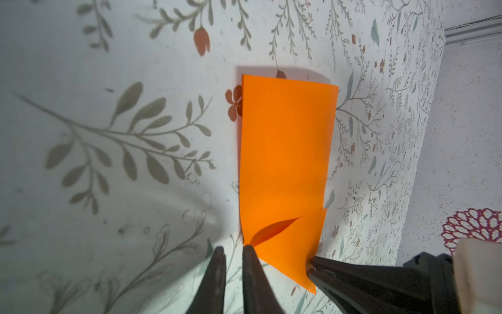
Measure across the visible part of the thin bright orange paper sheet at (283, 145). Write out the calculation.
Actual size ~ 12.5 cm
Edges: (272, 265), (290, 80)
Size in pixels = sqrt((290 - 272)**2 + (265 - 80)**2) = 186 px
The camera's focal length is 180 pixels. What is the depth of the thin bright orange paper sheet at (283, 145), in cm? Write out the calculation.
Distance from the camera = focal length * actual size / size in pixels = 180 * 12.5 / 186 = 12.1 cm
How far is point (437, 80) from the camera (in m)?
0.513
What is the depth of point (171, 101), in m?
0.074
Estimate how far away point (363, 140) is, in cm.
21.9
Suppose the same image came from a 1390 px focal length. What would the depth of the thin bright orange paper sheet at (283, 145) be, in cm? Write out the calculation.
Distance from the camera = focal length * actual size / size in pixels = 1390 * 12.5 / 186 = 93.4 cm
